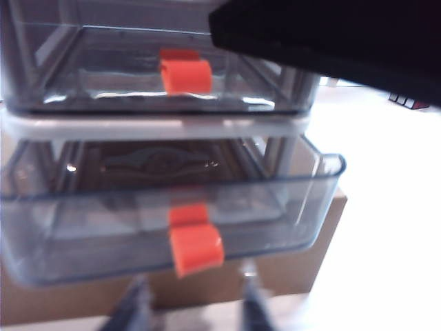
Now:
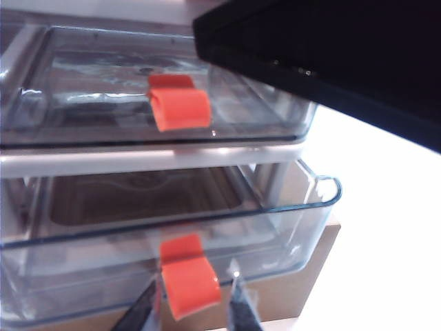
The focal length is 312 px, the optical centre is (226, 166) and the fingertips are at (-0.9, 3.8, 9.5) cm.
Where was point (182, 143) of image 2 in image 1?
[191, 114]
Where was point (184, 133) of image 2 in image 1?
[192, 105]
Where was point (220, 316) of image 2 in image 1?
[234, 290]
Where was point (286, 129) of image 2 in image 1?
[290, 105]
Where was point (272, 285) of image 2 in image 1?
[283, 262]
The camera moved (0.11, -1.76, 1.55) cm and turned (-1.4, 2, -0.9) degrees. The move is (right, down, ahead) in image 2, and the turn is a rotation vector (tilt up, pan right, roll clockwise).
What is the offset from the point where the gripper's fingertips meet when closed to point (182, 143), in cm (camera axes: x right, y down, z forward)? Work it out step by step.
Match in image 1: (191, 114)
Lens distortion: small
Corrected for the turn = (191, 114) rotated by (1.4, -2, 0.9) degrees = (181, 105)
Disparity in y = 105 - 143 = -38 px
Pixels from centre = 105 - 166 = -61 px
Depth = (focal length · move down - pixels from centre · move ahead) / disparity = (312 · (-1.76) - (-61) · 1.55) / (-38) = (-549.12 - (-94.55)) / (-38) = -454.57 / (-38) = 12.0 cm
Right of the camera = (x - centre x) · depth / focal length = (182 - 226) · 12.0 / 312 = -1.7 cm
Down from the camera = (y - centre y) · depth / focal length = (143 - 166) · 12.0 / 312 = -0.9 cm
Offset = (right, down, depth) - fingertips = (-1.7, -0.9, 12.0) - (-0.9, 3.8, 9.5) = (-0.8, -4.7, 2.5) cm
Between the fingers? no
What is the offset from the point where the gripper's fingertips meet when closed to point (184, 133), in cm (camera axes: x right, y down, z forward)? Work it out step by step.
Match in image 1: (192, 105)
Lens distortion: small
Corrected for the turn = (192, 105) rotated by (1.4, -2, 0.9) degrees = (182, 96)
Disparity in y = 96 - 133 = -37 px
Pixels from centre = 96 - 166 = -70 px
Depth = (focal length · move down - pixels from centre · move ahead) / disparity = (312 · (-1.76) - (-70) · 1.55) / (-37) = (-549.12 - (-108.5)) / (-37) = -440.62 / (-37) = 11.9 cm
Right of the camera = (x - centre x) · depth / focal length = (184 - 226) · 11.9 / 312 = -1.6 cm
Down from the camera = (y - centre y) · depth / focal length = (133 - 166) · 11.9 / 312 = -1.3 cm
Offset = (right, down, depth) - fingertips = (-1.6, -1.3, 11.9) - (-0.9, 3.8, 9.5) = (-0.7, -5.1, 2.4) cm
Between the fingers? no
